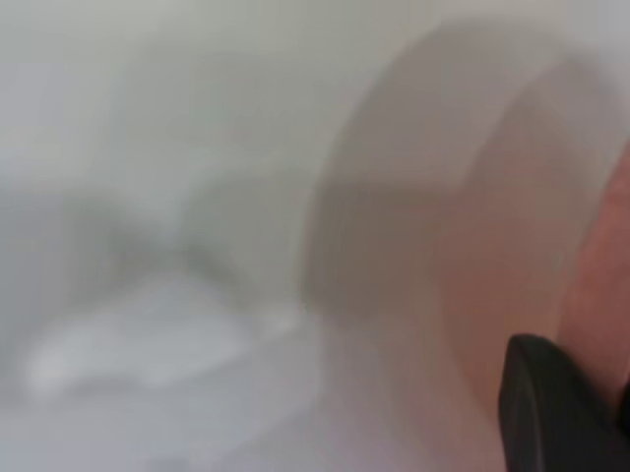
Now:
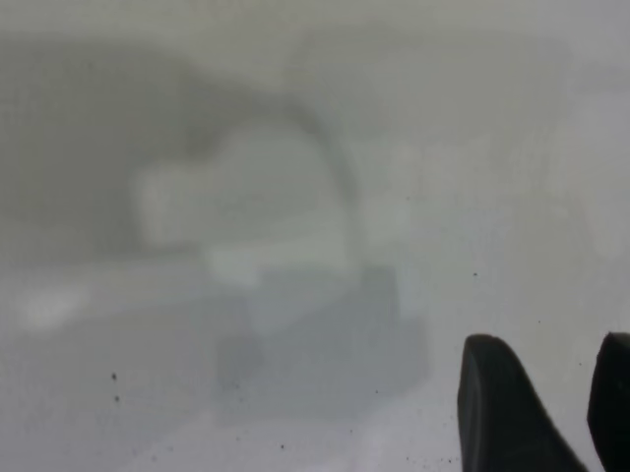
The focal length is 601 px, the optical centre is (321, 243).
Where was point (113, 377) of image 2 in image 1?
out of view
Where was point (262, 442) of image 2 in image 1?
out of view
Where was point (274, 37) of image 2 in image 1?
[247, 106]
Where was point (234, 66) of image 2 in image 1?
[206, 130]
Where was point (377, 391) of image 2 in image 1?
out of view
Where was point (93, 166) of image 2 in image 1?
[42, 225]
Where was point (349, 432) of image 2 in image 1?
out of view
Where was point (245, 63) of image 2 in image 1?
[217, 128]
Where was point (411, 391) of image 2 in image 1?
out of view
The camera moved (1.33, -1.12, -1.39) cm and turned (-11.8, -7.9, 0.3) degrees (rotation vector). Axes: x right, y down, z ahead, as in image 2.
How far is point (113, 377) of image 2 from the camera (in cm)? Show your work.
Match in image 1: out of view, so can't triangulate
Depth ~ 14.8 cm
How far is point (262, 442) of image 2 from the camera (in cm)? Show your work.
Match in image 1: out of view, so can't triangulate
Depth ~ 16.8 cm
